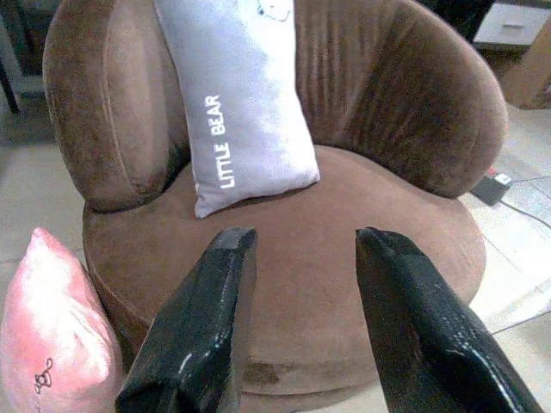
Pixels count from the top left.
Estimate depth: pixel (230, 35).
I'd estimate 55.2 centimetres.
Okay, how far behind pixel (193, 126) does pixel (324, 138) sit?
28.7 centimetres.
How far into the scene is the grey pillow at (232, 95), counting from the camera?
Roughly 56.1 centimetres.
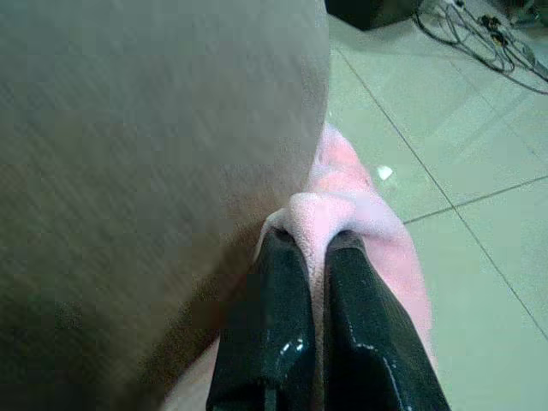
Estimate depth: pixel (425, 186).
I'd estimate 79.5 centimetres.
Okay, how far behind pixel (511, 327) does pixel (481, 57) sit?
65.1 centimetres.
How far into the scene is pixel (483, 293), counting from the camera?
Roughly 67.7 centimetres.
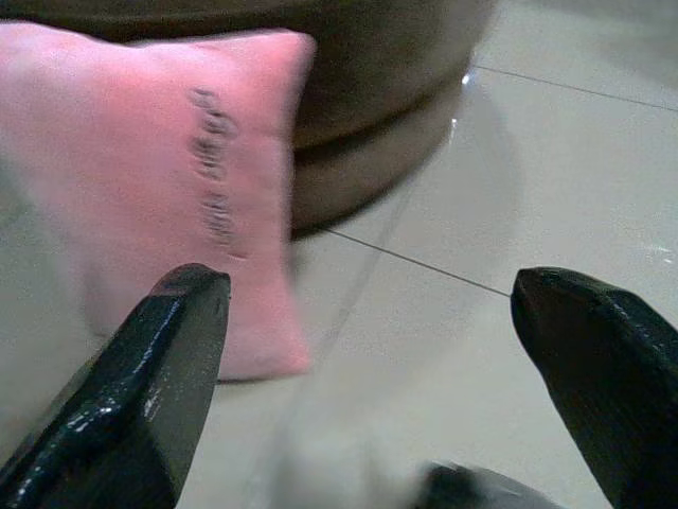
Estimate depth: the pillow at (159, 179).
I'd estimate 30.5 centimetres.
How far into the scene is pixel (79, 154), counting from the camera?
Roughly 30.1 centimetres.
